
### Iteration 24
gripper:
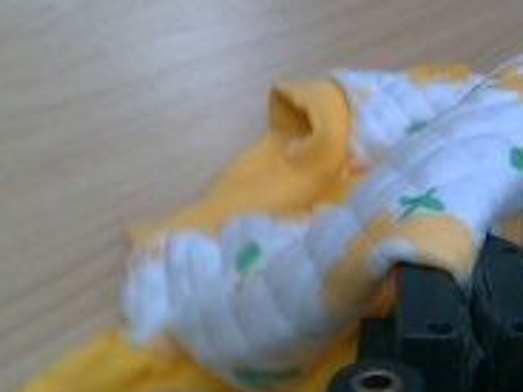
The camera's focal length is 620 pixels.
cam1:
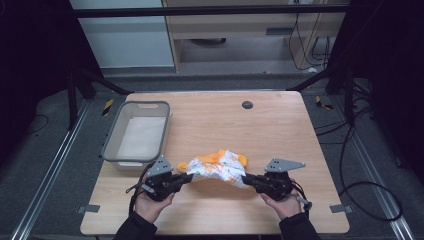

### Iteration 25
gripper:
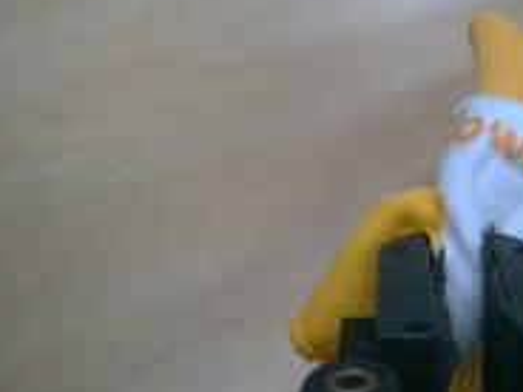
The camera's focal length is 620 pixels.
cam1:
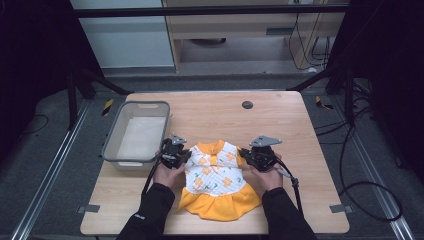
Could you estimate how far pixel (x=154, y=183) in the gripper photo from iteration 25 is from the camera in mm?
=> Its depth is about 163 mm.
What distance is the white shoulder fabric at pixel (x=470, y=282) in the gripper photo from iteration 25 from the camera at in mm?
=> Approximately 87 mm.
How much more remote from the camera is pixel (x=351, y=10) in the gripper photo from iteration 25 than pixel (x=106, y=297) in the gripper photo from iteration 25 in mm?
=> Estimated 37 mm.
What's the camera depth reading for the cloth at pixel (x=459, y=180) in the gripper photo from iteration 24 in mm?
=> Roughly 115 mm from the viewpoint.
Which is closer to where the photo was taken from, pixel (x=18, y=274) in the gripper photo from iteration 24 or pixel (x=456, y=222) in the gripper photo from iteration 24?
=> Closer: pixel (x=456, y=222) in the gripper photo from iteration 24
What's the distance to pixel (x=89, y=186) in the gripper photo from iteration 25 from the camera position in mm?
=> Pixel (x=89, y=186) in the gripper photo from iteration 25 sits about 165 mm away.
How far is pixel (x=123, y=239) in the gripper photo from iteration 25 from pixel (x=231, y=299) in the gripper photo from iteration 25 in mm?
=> Approximately 31 mm.
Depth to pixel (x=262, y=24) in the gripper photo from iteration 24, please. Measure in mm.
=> Estimated at 350 mm.
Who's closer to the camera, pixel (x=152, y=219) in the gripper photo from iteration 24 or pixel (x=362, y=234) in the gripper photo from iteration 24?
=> Pixel (x=362, y=234) in the gripper photo from iteration 24.
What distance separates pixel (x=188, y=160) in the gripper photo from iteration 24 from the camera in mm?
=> Pixel (x=188, y=160) in the gripper photo from iteration 24 sits about 279 mm away.
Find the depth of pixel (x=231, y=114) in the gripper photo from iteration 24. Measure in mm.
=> I'd estimate 299 mm.
